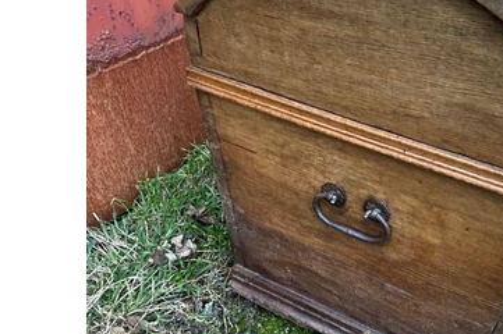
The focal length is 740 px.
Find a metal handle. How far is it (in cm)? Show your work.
Location: (368, 213)
Edges: (315, 195), (390, 231)
Apparent span = √((390 − 315)² + (231 − 195)²) = 83 px
True span ≈ 11.8 cm
Distance = focal length × true span ÷ apparent span = 740 × 11.8 ÷ 83 = 105.2 cm
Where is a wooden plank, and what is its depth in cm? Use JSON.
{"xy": [400, 146], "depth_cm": 94.7}
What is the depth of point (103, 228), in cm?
140.5
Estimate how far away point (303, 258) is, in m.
1.219
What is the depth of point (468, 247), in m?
0.998
